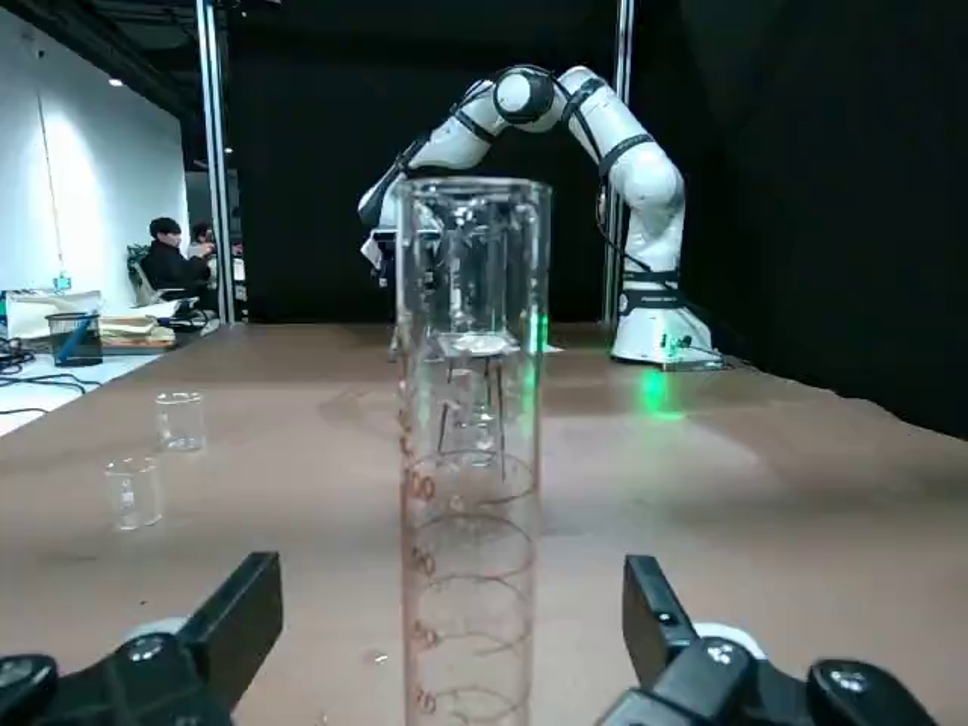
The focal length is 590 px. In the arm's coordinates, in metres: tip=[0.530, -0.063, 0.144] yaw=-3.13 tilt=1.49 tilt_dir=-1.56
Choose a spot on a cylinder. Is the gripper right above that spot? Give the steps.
Cylinder: at (472, 607)
Spot straight below the gripper: below the picture
Error right in the picture: about 0.006 m
Error up in the picture: about -0.026 m, after correcting for the viewing angle (in raw pixels, the point is above the landing spot)
Picture right, in the arm's axes = (cos(yaw), sin(yaw)) = (cos(-3.13), sin(-3.13)) = (-1.000, -0.012)
Picture up, in the arm's axes = (-sin(yaw), cos(yaw)) = (0.012, -1.000)
Move = error right * picture right + error up * picture up = 0.006 * (-1.000, -0.012) + (-0.026) * (0.012, -1.000) = (-0.006, 0.026) m
New position = tip + move = (0.530, -0.063) + (-0.006, 0.026) = (0.524, -0.037) m
Length of the move = sqrt((-0.006)^2 + 0.026^2) = 0.027 m
Lined up (within 0.02 m)? 0.027 >= 0.02, so no
